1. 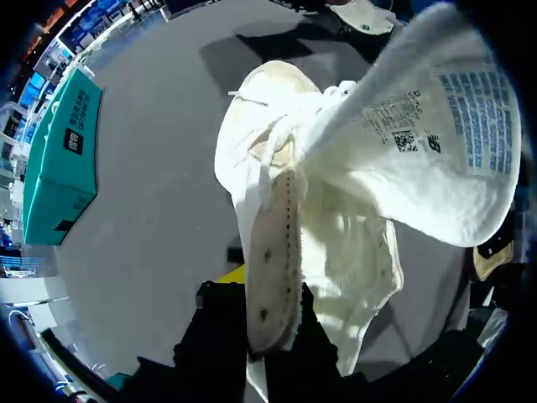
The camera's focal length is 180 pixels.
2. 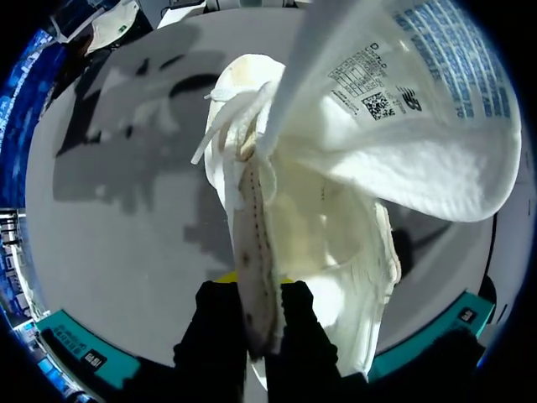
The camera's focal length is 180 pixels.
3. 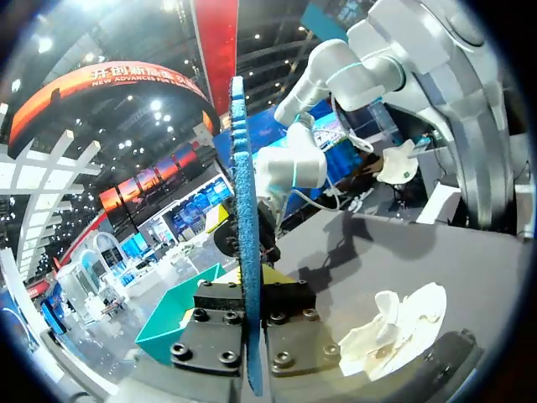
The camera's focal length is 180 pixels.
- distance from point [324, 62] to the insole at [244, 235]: 439 millimeters
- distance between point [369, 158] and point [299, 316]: 4584 millimeters
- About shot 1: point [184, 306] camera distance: 193 millimeters
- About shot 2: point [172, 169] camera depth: 164 millimeters
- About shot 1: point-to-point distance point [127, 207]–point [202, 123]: 173 millimeters
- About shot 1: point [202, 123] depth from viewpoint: 227 millimeters
